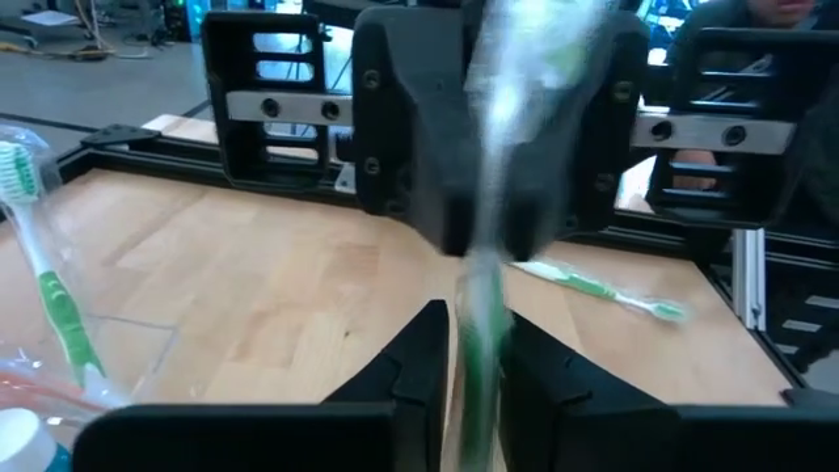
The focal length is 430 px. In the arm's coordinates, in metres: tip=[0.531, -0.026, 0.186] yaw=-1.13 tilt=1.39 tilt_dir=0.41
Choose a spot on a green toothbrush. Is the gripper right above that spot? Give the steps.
Green toothbrush: pixel (21, 190)
Going straight down, the gripper lands: below the picture
Gap right in the picture ≈ -0.193 m
Gap up in the picture ≈ 0.094 m
Picture right, in the arm's axes = (cos(yaw), sin(yaw)) = (cos(-1.13), sin(-1.13)) = (0.427, -0.904)
Picture up, in the arm's axes = (-sin(yaw), cos(yaw)) = (0.904, 0.427)
Move = gap right × picture right + gap up × picture up = -0.193 × (0.427, -0.904) + 0.094 × (0.904, 0.427) = (0.003, 0.215) m
Target = tip + move = (0.531, -0.026) + (0.003, 0.215) = (0.534, 0.189) m
Distance to move = √(0.003² + 0.215²) = 0.215 m
Lined up (within 0.02 m)? 0.215 ≥ 0.02, so no
